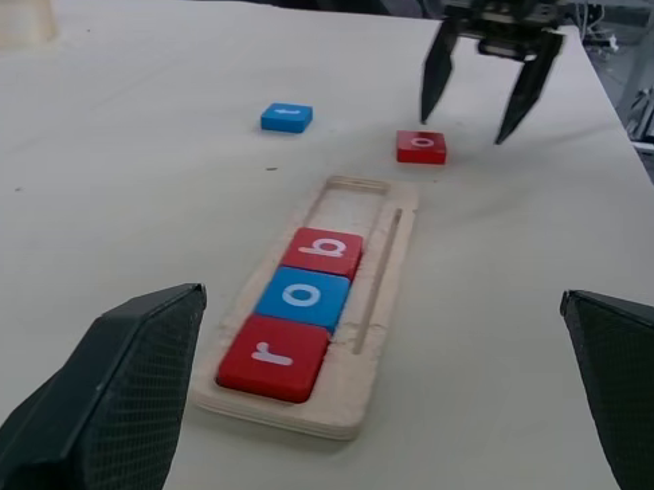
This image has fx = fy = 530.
Is the point at (418, 236) nearer than 15 centimeters to the camera or not?

No.

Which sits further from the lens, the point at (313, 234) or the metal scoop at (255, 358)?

Not in frame.

Any tray in view?

Yes.

